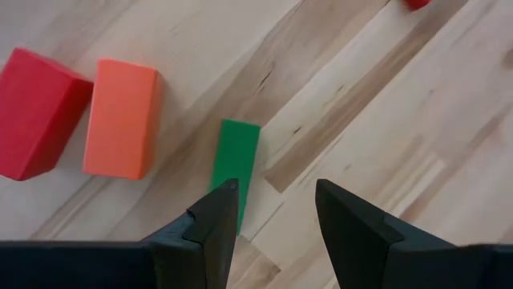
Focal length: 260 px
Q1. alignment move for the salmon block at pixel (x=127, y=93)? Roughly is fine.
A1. Needs 77 millimeters to the left and 36 millimeters up to point at the salmon block at pixel (x=127, y=93).

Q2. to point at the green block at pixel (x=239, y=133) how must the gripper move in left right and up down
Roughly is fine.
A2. 22 millimeters to the left and 8 millimeters up, roughly.

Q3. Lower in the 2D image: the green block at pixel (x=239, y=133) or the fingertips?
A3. In the 2D image, the fingertips appear lower than the green block at pixel (x=239, y=133).

